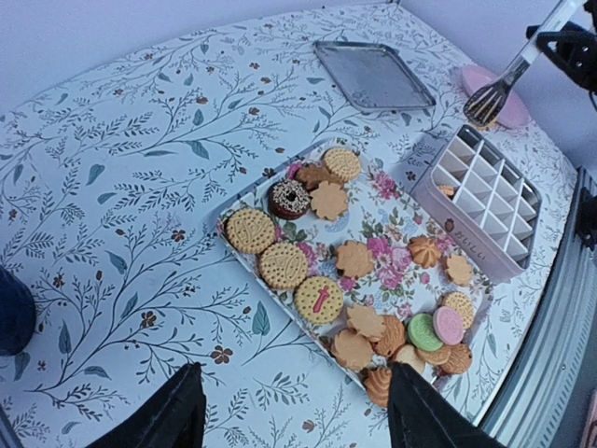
[request] From the camera's perspective, should a hand pushing the dotted round cookie near (249, 228) sideways away from the gripper start on its right or left side?
[reply] right
[request] If a plan requires the dotted round cookie near (249, 228) to be right of the gripper in the camera view, is that requirement met?
[reply] no
